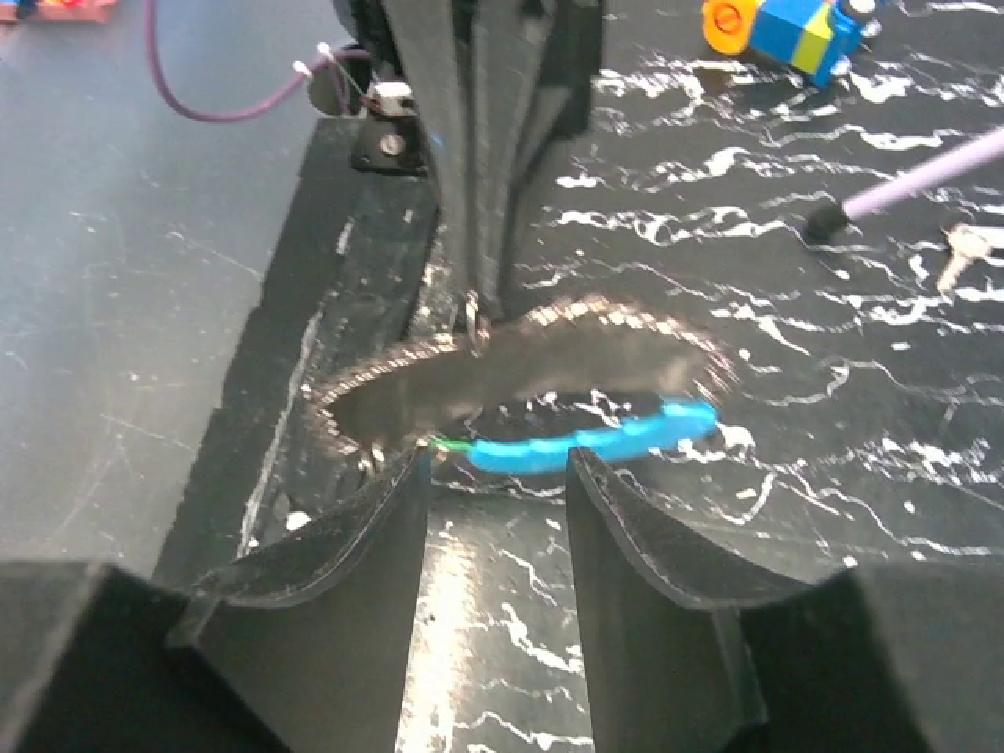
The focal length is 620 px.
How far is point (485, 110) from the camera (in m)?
0.166
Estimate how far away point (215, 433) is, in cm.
42.0
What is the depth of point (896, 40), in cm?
48.1
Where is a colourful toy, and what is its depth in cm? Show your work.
Location: (810, 35)
Edges: (708, 43), (858, 43)
Apparent size = 858 - 708 = 150 px
True size: about 10.9 cm
Distance = focal length * true size / apparent size = 620 * 10.9 / 150 = 45.1 cm
